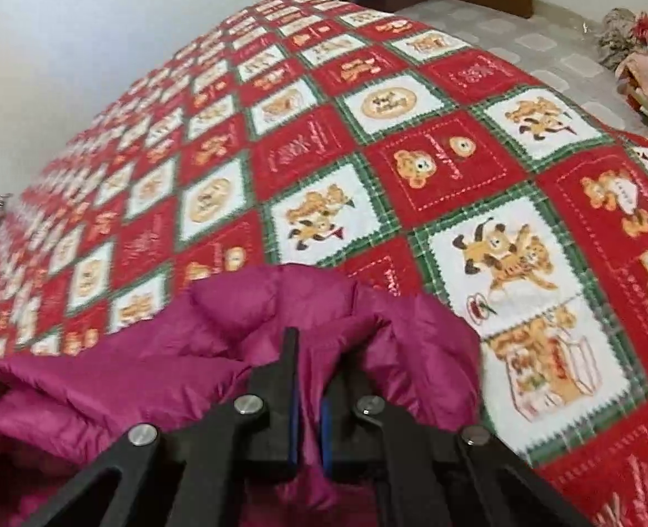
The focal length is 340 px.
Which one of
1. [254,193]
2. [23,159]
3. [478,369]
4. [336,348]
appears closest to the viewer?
[336,348]

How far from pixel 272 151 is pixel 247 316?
0.182 meters

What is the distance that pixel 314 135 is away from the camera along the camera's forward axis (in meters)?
0.295

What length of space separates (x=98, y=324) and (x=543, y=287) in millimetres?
375

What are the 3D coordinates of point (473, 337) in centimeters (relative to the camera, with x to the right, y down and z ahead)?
(6.7, 3.3, 13.9)

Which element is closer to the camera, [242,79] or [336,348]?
[336,348]

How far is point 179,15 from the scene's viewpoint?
4.547 feet

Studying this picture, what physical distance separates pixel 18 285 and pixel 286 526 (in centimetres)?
69.7

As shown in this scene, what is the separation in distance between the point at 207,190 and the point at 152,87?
0.670 m

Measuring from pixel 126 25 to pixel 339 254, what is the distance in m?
2.009

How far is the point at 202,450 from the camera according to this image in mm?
63

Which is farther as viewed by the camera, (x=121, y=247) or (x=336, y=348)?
(x=121, y=247)

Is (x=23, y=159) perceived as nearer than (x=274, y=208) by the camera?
No

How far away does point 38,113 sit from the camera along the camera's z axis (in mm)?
1356

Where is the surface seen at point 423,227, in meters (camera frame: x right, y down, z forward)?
(0.061, -0.021, 0.200)

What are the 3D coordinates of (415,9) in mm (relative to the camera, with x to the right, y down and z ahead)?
(652, -1712, 1789)

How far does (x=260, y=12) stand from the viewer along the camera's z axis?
2.321 feet

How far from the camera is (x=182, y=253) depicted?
28.6 centimetres

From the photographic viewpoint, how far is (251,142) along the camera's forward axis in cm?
33.4

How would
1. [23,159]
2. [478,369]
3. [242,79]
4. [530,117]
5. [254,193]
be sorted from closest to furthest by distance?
[478,369], [530,117], [254,193], [242,79], [23,159]

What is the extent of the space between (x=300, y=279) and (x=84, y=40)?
2.086 metres

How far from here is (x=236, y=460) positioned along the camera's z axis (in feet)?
0.210

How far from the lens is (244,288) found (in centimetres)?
19.4
